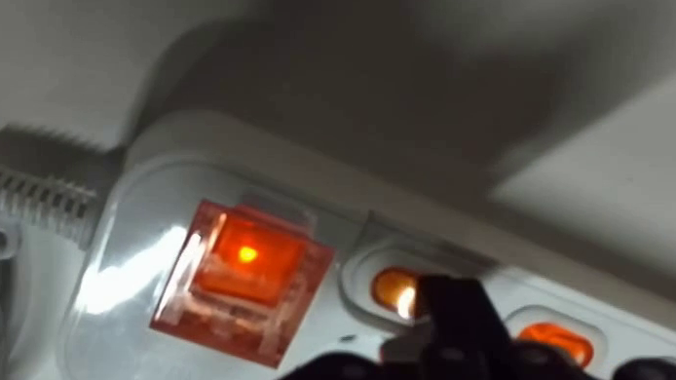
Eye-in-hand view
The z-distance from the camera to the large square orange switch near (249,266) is 0.163 metres.
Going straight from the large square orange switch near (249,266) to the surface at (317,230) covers 0.018 metres.
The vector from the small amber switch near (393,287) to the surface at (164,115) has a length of 0.074 metres.
